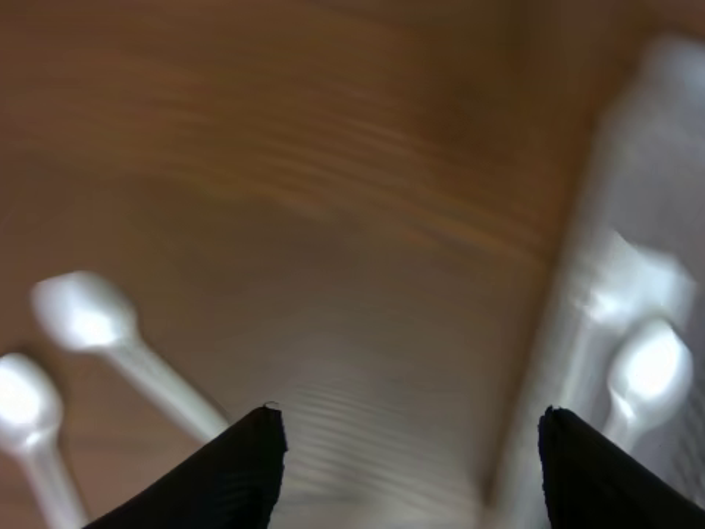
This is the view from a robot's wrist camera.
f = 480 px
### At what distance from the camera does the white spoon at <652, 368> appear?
32.9 cm

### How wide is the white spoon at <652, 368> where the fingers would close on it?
7.4 cm

